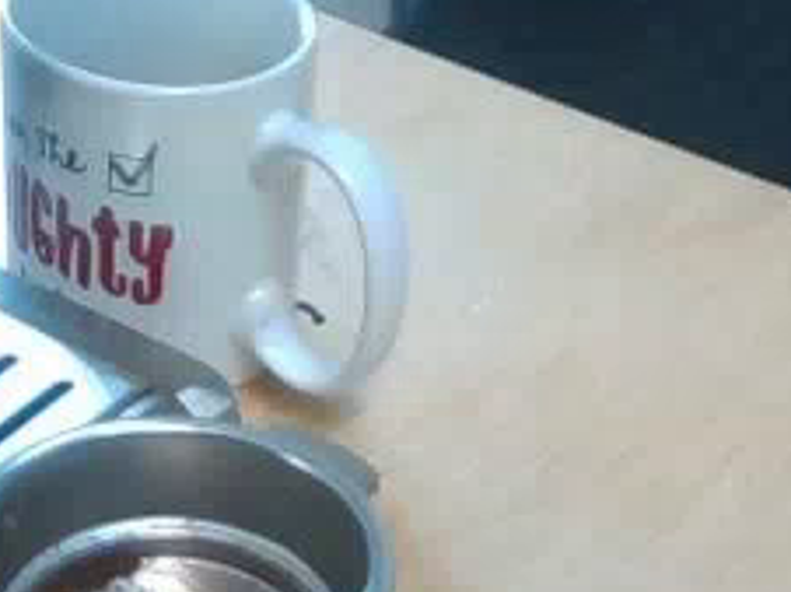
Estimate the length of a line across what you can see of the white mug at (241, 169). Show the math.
Real size ≈ 9.8 cm
Endpoints: (8, 169), (383, 169)
Size in pixels = 383 - 8 = 375 px
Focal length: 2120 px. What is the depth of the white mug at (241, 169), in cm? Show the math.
Distance = focal length * real size / size in pixels = 2120 * 9.8 / 375 = 55.4 cm
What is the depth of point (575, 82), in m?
1.114
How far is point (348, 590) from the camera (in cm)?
31.3
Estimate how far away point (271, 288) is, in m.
0.570
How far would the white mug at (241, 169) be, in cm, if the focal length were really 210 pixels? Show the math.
Distance = focal length * real size / size in pixels = 210 * 9.8 / 375 = 5.5 cm
